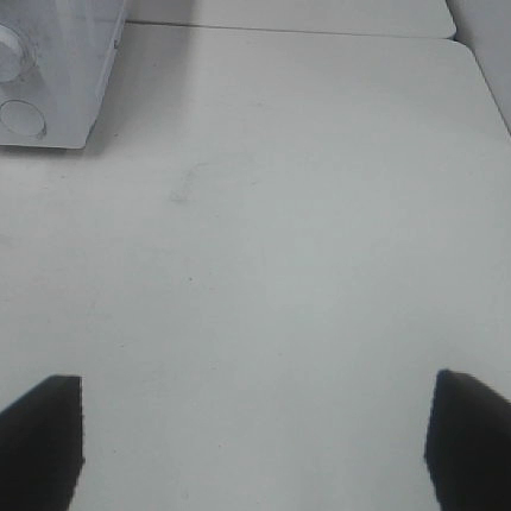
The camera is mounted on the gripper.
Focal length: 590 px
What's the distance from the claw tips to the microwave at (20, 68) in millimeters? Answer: 398 mm
